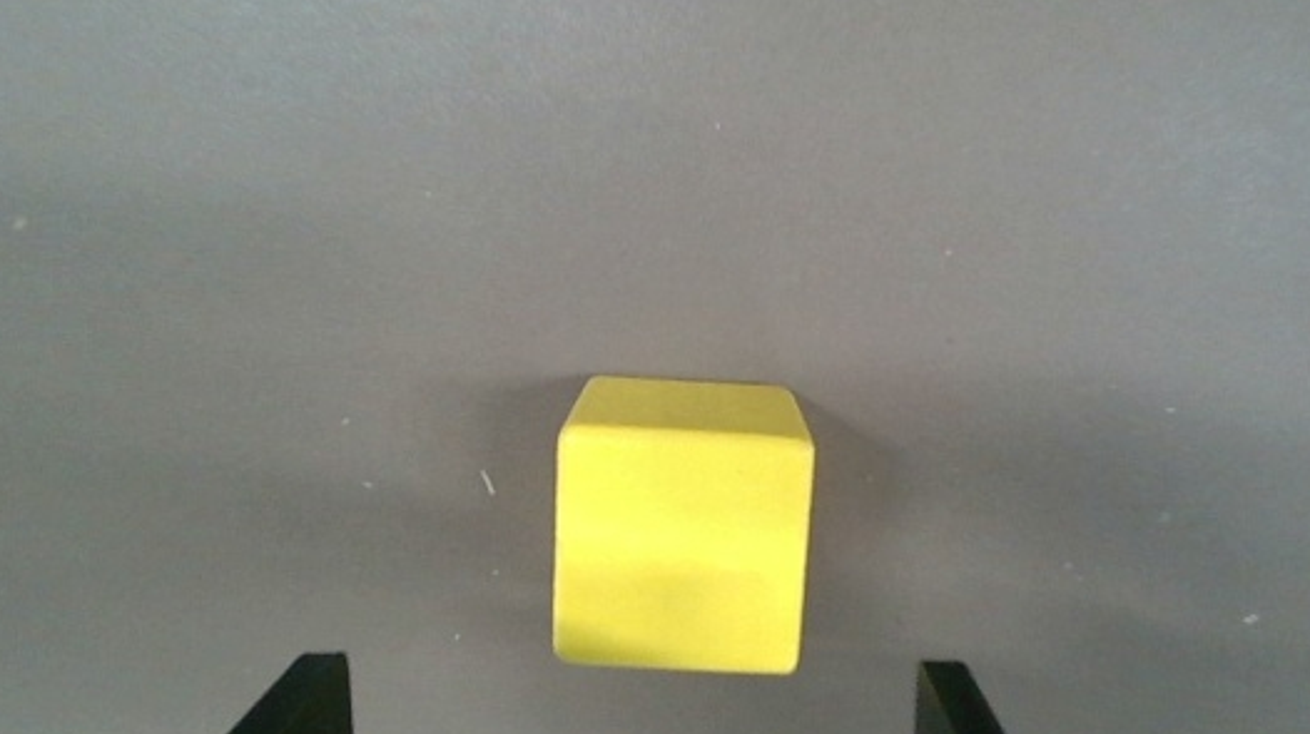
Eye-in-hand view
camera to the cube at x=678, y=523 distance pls 0.185m
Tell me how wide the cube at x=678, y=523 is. 0.049m
